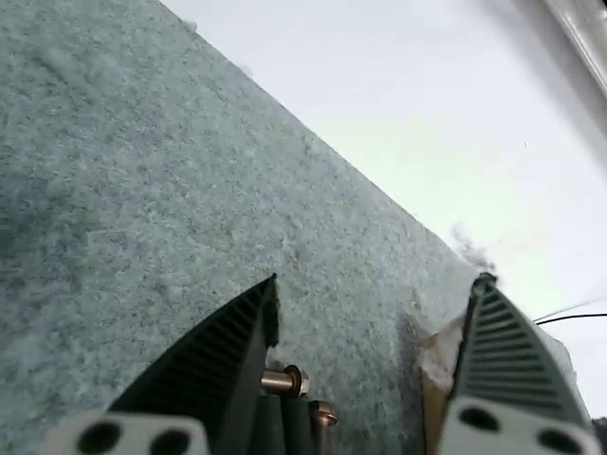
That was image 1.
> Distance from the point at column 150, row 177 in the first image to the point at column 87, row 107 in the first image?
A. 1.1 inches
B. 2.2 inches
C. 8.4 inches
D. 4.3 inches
B. 2.2 inches
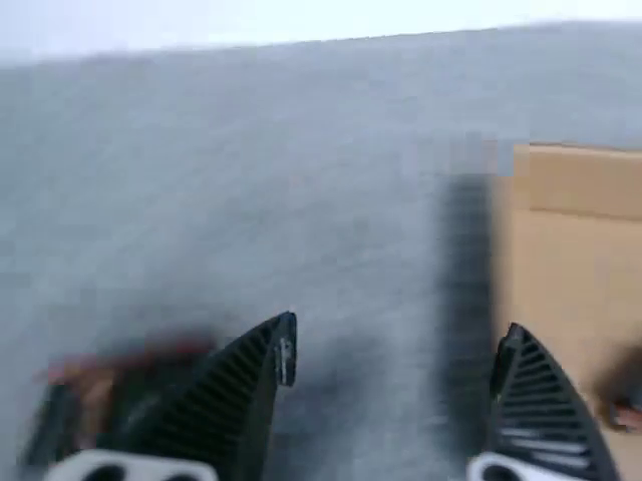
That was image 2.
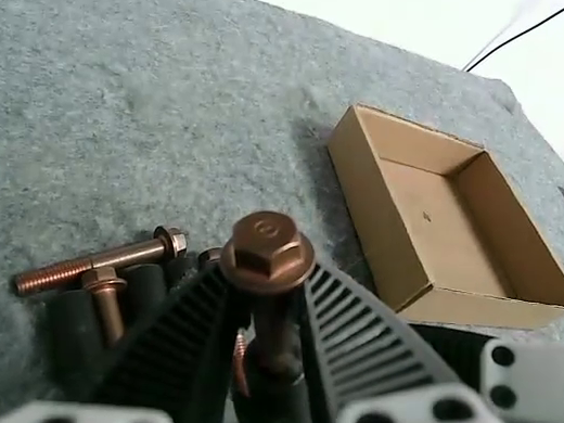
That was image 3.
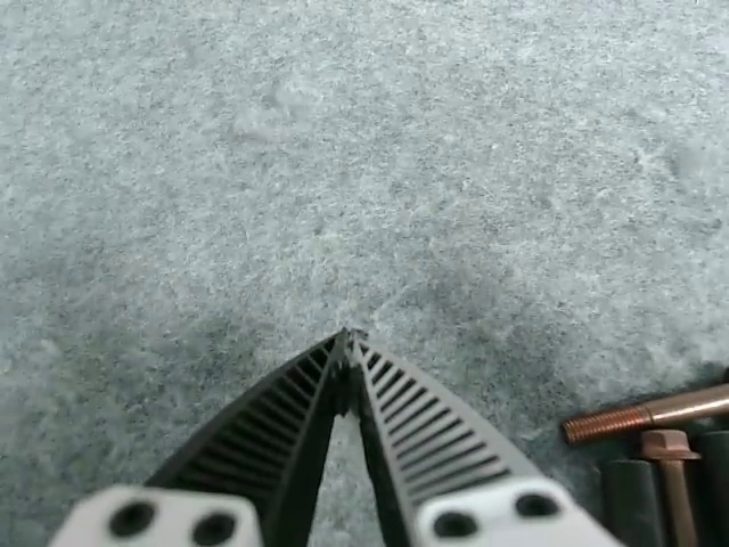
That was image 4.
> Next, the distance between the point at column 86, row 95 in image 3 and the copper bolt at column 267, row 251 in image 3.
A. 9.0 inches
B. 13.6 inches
A. 9.0 inches
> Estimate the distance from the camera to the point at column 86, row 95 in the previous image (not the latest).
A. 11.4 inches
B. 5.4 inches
A. 11.4 inches
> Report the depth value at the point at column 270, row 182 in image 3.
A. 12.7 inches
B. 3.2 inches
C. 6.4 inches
A. 12.7 inches
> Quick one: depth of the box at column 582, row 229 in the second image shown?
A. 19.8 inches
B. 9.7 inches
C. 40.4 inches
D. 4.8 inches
B. 9.7 inches
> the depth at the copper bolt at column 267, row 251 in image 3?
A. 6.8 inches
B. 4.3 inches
B. 4.3 inches
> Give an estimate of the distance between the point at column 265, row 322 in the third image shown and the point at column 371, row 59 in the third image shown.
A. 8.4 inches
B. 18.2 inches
B. 18.2 inches
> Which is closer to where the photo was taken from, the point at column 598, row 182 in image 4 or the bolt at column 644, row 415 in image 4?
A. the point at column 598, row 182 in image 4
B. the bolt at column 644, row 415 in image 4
B. the bolt at column 644, row 415 in image 4
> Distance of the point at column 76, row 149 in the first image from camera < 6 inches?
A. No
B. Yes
A. No
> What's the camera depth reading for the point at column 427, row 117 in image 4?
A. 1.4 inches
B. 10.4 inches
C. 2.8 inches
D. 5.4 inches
B. 10.4 inches
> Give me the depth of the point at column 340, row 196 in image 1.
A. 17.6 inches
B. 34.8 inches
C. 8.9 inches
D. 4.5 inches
A. 17.6 inches
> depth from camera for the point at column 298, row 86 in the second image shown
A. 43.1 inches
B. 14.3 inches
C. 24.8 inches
B. 14.3 inches
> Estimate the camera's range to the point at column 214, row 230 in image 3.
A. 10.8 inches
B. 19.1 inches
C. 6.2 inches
A. 10.8 inches
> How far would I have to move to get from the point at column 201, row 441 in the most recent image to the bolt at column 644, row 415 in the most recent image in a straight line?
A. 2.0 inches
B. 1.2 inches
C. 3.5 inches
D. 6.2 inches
D. 6.2 inches
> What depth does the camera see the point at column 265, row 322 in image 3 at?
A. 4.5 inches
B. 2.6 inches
A. 4.5 inches
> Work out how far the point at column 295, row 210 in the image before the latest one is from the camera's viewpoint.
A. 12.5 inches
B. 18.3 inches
A. 12.5 inches
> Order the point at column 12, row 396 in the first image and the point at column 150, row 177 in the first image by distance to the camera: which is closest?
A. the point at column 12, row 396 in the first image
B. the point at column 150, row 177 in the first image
A. the point at column 12, row 396 in the first image
